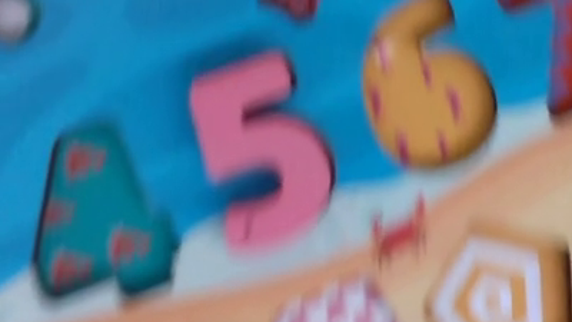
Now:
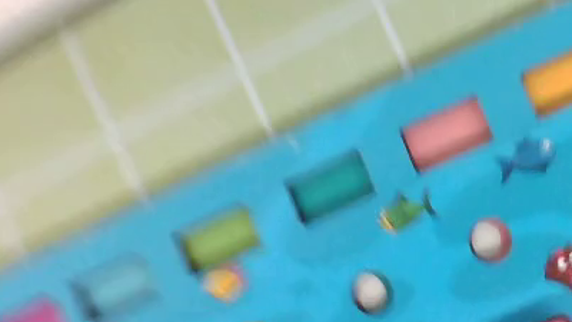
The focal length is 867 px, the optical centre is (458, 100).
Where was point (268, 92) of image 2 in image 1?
out of view
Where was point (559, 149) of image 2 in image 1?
out of view
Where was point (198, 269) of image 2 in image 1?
out of view
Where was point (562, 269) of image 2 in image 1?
out of view
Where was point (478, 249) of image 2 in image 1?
out of view
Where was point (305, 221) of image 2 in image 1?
out of view
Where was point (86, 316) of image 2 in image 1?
out of view
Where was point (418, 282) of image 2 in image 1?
[79, 2]
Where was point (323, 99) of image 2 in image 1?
out of view
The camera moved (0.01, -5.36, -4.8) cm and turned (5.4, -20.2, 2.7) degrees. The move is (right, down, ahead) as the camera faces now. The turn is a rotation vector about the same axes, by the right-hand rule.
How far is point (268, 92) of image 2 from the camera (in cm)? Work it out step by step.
Same point in image 1: out of view, so can't triangulate
Estimated depth ≈ 27.1 cm
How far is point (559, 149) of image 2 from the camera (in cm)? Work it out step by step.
Same point in image 1: out of view, so can't triangulate
Estimated depth ≈ 25.1 cm
